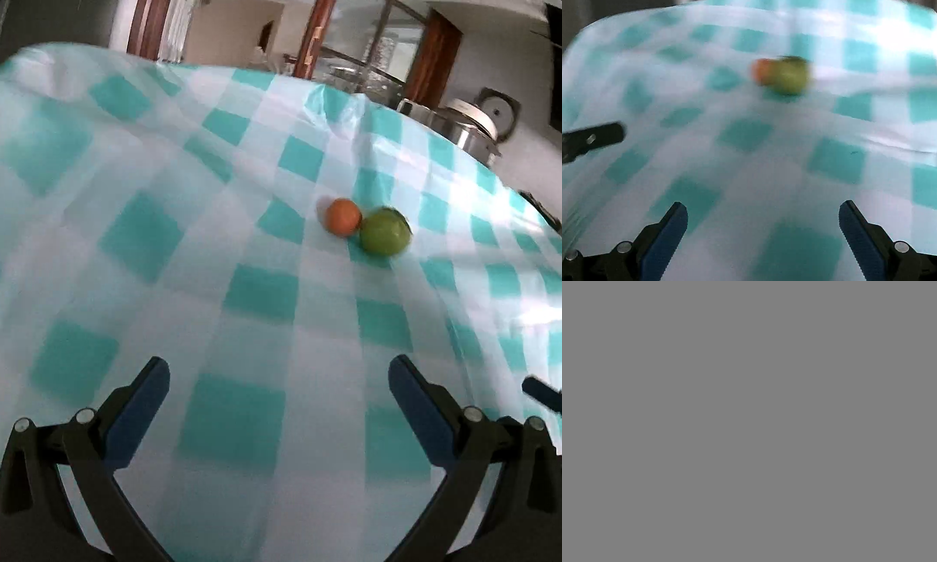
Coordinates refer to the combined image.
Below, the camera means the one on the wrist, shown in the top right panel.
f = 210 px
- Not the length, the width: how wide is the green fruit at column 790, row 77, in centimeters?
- roughly 5.8 centimeters
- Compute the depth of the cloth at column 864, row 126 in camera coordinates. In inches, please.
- Somewhere near 9.9 inches.
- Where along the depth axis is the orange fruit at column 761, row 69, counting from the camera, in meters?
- Looks like 0.328 meters.
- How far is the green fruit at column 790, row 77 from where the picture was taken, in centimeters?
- 30.0 centimeters from the camera.
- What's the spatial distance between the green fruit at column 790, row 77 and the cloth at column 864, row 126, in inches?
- Close to 5.1 inches.
